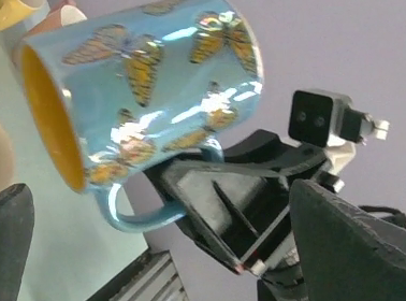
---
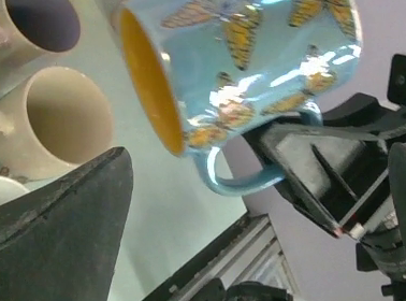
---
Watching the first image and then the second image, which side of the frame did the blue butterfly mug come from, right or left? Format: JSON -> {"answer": "left"}
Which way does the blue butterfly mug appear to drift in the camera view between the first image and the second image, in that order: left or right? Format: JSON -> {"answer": "right"}
